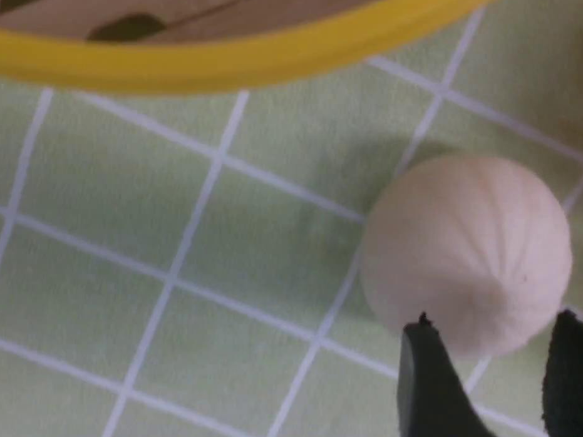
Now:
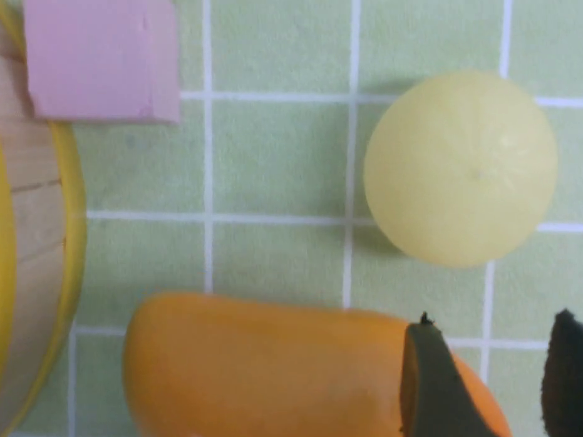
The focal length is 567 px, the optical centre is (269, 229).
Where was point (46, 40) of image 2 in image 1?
out of view
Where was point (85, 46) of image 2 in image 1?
out of view
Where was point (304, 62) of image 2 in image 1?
out of view
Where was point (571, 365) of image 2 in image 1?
on the gripper
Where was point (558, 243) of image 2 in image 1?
out of view
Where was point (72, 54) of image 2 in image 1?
out of view
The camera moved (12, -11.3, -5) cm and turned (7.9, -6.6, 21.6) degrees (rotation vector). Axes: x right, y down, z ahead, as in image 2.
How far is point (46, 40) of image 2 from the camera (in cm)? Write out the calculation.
In image 1: out of view, so can't triangulate
Estimated depth ~ 15.0 cm
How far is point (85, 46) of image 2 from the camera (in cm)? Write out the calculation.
In image 1: out of view, so can't triangulate
Estimated depth ~ 14.9 cm
